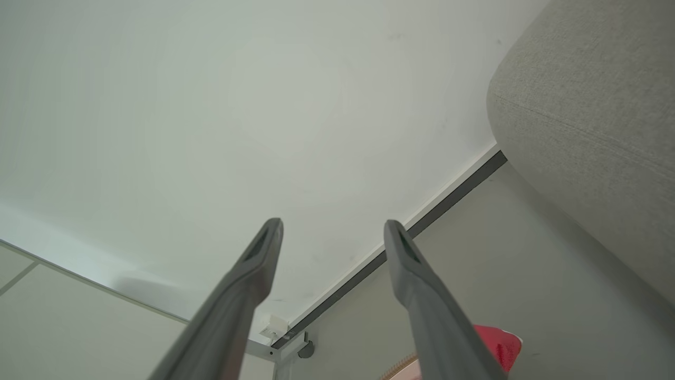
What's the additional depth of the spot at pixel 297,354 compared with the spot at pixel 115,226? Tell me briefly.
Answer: I'd say 24.6 cm.
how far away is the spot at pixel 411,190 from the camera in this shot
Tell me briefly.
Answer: Roughly 74.2 cm from the viewpoint.
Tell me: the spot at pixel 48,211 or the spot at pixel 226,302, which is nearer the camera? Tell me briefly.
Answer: the spot at pixel 226,302
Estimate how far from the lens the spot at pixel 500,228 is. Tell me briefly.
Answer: Approximately 60.7 cm.
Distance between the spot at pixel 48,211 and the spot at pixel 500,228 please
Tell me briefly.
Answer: About 130.8 cm, straight-line.
